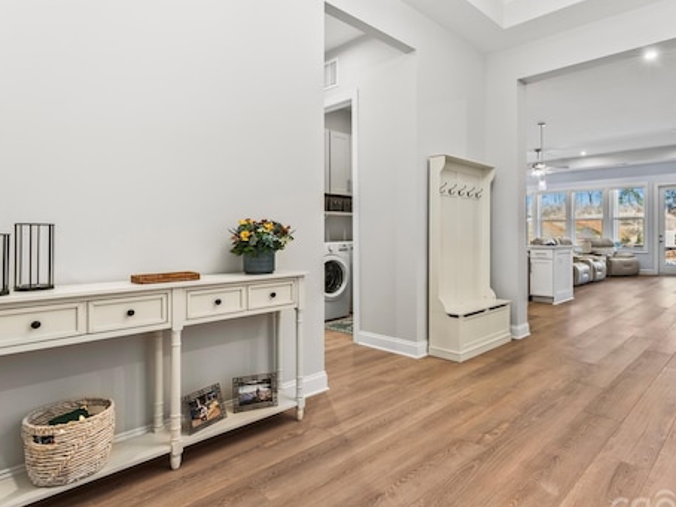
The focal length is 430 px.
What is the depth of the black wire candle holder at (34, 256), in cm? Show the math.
Endpoints: (34, 222), (34, 290)
Actual span ≈ 27.8 cm
Span in pixels = 290 - 222 = 68 px
Depth = focal length × actual span / span in pixels = 430 × 27.8 / 68 = 175.8 cm
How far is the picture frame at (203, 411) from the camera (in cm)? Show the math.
Endpoints: (182, 423), (224, 405)
Actual span ≈ 22.2 cm
Span in pixels = √((224 - 182)² + (423 - 405)²) = 46 px
Depth = focal length × actual span / span in pixels = 430 × 22.2 / 46 = 207.5 cm
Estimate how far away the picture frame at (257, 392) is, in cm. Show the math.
Endpoints: (232, 391), (277, 391)
Actual span ≈ 24.3 cm
Span in pixels = 277 - 232 = 45 px
Depth = focal length × actual span / span in pixels = 430 × 24.3 / 45 = 232.2 cm
